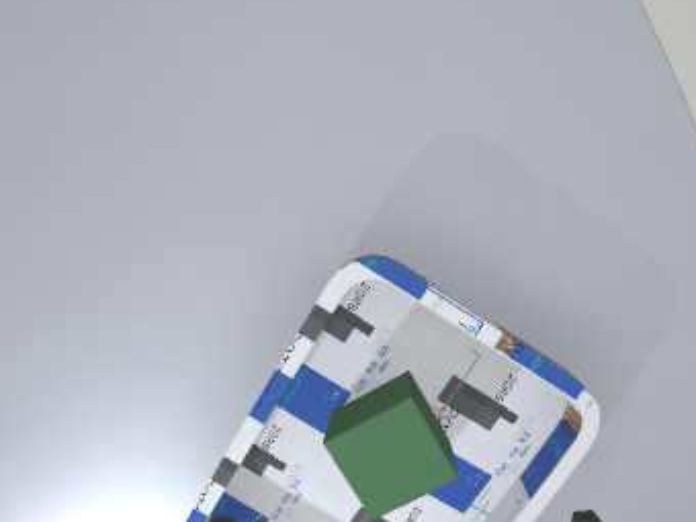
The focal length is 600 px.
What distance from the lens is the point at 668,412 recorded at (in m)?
0.26

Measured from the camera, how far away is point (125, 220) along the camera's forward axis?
0.28 meters

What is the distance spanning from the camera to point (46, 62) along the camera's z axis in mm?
271

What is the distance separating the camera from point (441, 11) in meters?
0.26

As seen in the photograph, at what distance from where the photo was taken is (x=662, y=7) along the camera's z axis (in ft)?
3.12

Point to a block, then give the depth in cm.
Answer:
(389,447), 23.0 cm

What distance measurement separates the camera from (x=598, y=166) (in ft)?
0.84

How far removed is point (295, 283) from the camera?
0.27m

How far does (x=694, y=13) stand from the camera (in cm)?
94.6
